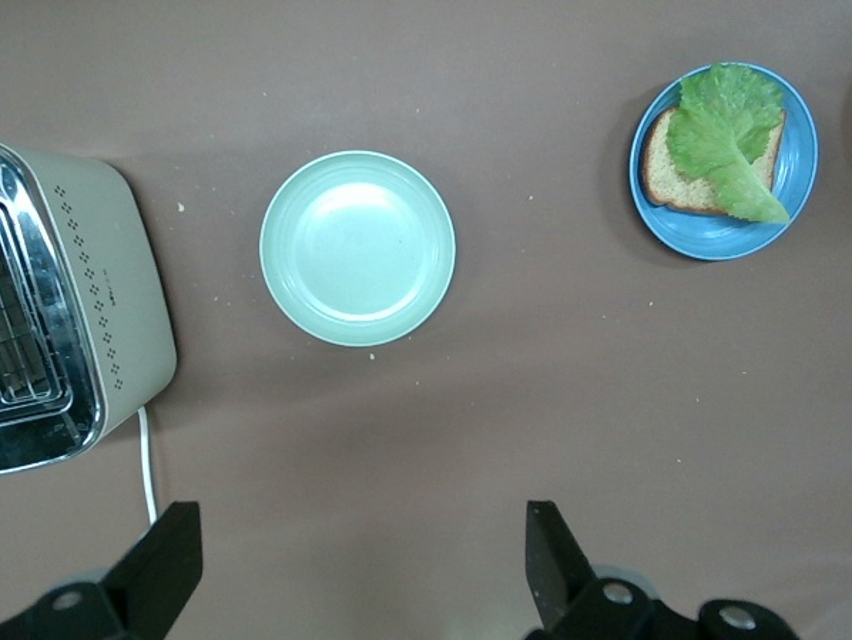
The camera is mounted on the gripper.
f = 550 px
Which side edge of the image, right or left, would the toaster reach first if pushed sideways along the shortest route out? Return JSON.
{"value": "left"}
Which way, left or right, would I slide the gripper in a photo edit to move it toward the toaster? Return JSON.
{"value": "left"}
